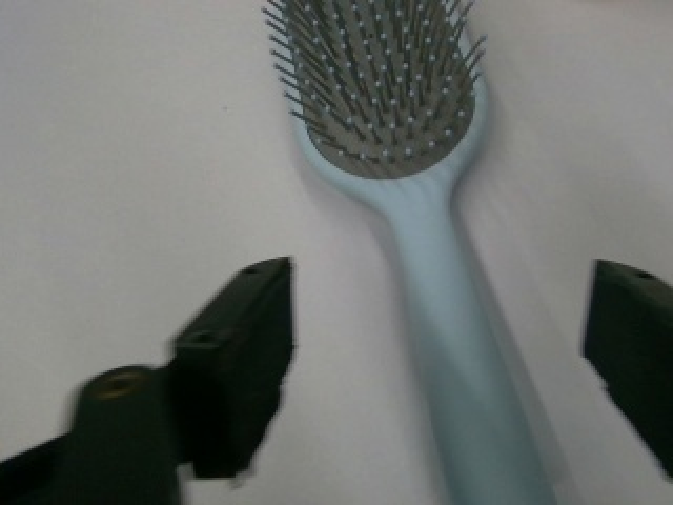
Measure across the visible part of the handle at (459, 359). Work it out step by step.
Real span ≈ 2.6 cm
Edges: (421, 373), (497, 347)
Apparent span = sqrt((497 - 421)^2 + (373 - 347)^2) = 80 px
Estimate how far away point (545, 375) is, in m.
0.155
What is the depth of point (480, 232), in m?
0.169
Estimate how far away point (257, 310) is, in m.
0.076
